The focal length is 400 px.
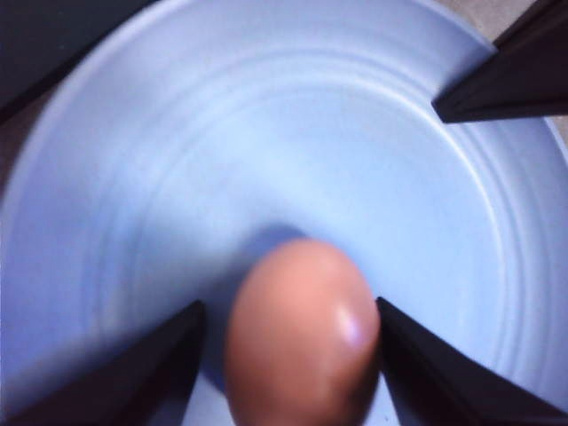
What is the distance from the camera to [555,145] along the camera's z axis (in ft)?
0.52

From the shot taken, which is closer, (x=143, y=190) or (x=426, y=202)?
(x=143, y=190)

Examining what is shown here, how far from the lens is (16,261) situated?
0.318ft

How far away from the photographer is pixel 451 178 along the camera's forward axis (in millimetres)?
166

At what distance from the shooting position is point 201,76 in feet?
0.41

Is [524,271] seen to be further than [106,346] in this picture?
Yes

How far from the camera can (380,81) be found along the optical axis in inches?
5.98

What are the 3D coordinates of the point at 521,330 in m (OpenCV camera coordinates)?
(0.092, 0.048, 0.164)

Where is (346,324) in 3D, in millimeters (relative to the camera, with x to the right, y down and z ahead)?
(13, 28, 101)

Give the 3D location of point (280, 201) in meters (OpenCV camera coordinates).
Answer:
(-0.005, -0.004, 0.142)

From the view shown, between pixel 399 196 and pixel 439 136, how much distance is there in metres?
0.03

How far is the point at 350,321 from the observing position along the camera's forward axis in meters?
0.10

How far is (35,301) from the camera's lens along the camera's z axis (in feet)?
0.33

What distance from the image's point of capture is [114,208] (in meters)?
0.12

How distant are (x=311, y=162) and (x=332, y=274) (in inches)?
2.07

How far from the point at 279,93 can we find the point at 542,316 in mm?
137

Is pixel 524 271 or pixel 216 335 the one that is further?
pixel 524 271

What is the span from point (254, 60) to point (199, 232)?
0.06 metres

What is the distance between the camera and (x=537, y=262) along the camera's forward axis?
0.17 metres

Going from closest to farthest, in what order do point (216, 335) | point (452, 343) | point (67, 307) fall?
1. point (67, 307)
2. point (216, 335)
3. point (452, 343)

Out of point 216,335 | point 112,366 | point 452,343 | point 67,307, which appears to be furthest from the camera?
point 452,343

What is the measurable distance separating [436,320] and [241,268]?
0.08 meters

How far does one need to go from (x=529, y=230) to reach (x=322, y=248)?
4.08 inches
